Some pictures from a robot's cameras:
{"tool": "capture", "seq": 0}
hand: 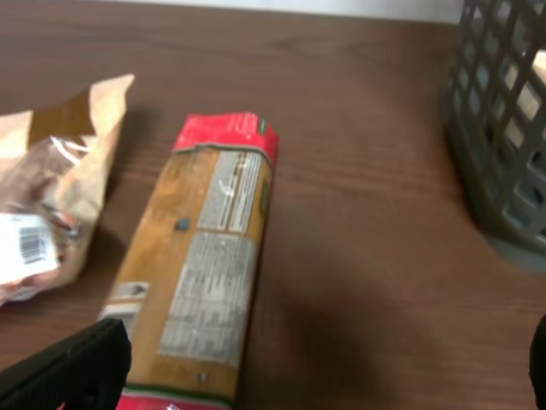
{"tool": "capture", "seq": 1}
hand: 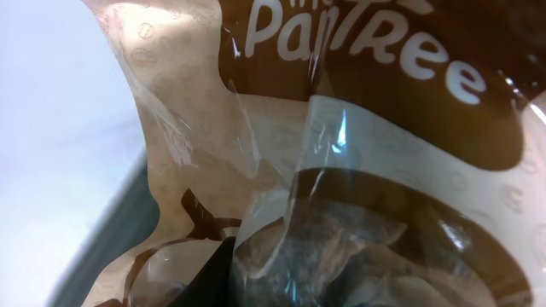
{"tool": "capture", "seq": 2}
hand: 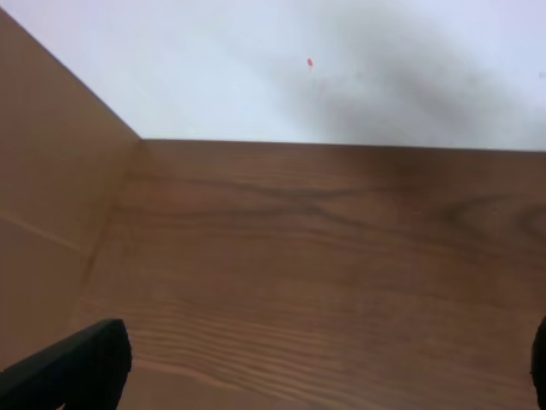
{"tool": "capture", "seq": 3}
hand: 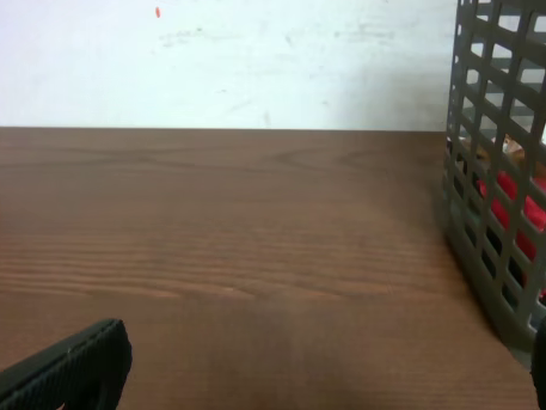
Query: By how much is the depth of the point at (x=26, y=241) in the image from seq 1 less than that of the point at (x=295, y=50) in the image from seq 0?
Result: 21.0 cm.
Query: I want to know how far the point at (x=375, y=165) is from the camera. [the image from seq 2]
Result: Roughly 56.0 cm.
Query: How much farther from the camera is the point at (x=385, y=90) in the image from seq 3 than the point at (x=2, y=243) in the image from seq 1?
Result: 29.1 cm.
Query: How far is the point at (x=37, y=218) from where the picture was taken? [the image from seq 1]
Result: Roughly 28.3 cm.
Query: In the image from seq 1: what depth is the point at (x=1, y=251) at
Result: Roughly 28.4 cm.
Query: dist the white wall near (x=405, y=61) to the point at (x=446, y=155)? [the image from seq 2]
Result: Roughly 17.9 cm.
